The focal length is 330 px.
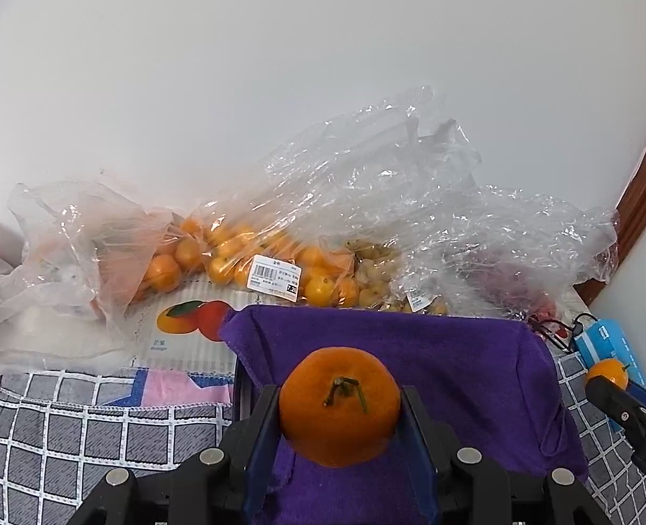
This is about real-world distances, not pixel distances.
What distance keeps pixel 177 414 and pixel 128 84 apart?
0.34 metres

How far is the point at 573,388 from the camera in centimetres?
30.4

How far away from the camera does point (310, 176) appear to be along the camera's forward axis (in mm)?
307

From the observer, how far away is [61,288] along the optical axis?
17.2cm

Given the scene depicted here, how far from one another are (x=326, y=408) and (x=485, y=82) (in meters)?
0.40

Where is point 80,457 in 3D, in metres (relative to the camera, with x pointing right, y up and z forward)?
(-0.202, -0.145, 0.172)

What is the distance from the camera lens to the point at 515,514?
5.0 cm

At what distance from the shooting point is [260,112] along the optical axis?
0.32 m

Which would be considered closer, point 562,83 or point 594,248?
point 594,248

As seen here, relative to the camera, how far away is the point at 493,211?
0.29 m

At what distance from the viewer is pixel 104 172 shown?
0.33m

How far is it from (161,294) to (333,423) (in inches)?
11.47

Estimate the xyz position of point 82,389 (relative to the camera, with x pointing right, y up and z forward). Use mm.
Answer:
(-217, -102, 216)

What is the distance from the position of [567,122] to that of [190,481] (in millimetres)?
549

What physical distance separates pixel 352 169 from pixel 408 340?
0.18 m

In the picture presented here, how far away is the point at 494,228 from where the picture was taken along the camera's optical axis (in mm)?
302

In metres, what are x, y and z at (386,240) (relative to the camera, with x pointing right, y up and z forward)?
(0.070, 0.025, 0.356)

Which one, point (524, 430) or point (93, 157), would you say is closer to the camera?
point (524, 430)

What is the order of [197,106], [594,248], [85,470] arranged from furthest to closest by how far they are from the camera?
[197,106]
[594,248]
[85,470]

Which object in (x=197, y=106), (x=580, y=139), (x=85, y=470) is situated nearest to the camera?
(x=85, y=470)

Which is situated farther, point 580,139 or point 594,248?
point 580,139

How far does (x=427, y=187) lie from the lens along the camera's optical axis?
332 millimetres

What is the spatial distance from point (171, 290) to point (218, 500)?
0.987 ft
